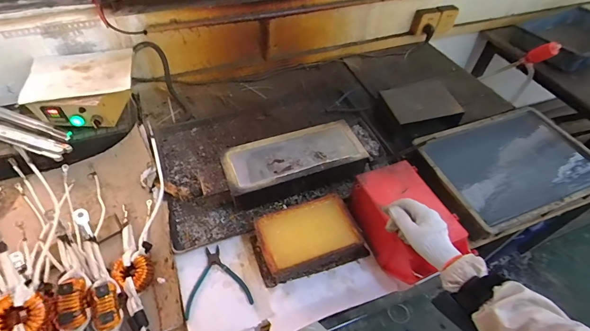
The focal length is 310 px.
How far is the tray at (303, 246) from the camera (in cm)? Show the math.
Endpoints: (255, 256), (356, 224)
Physical size ≈ 22.8 cm
Size in pixels = √((356 - 255)² + (256 - 224)²) = 106 px
Depth = focal length × physical size / size in pixels = 310 × 22.8 / 106 = 66.7 cm
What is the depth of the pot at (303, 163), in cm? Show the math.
Endpoints: (227, 182), (361, 142)
Physical size ≈ 35.3 cm
Size in pixels = √((361 - 227)² + (182 - 142)²) = 140 px
Depth = focal length × physical size / size in pixels = 310 × 35.3 / 140 = 78.2 cm
